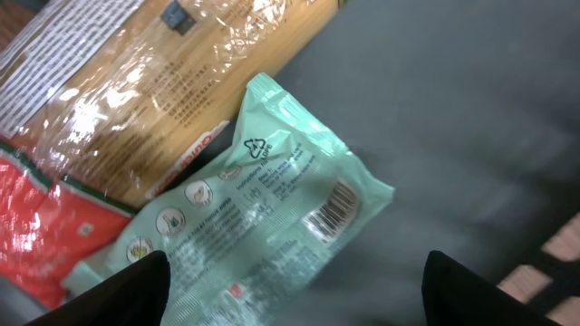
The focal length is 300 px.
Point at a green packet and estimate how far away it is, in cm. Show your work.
Position in the image: (256, 221)
Opposite edges: (177, 188), (291, 296)
Span in pixels = √((291 − 177)² + (296 − 188)²) = 157 px
Actual span ≈ 7.1 cm
Distance from the camera = focal length × actual span ÷ span in pixels = 300 × 7.1 ÷ 157 = 13.6 cm
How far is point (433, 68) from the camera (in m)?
0.148
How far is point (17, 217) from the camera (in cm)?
11.6
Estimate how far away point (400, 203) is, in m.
0.155
